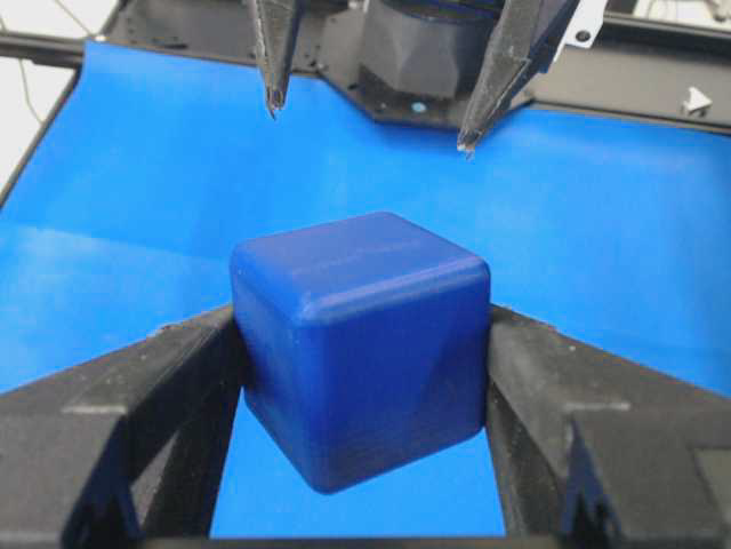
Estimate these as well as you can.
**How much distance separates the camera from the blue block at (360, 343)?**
~12.4 centimeters

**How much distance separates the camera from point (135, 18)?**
~70.2 centimeters

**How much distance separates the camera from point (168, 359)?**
~11.2 centimeters

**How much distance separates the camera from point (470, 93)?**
~63.9 centimeters

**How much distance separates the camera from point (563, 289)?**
~54.8 centimeters

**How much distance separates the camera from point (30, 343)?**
~47.6 centimeters

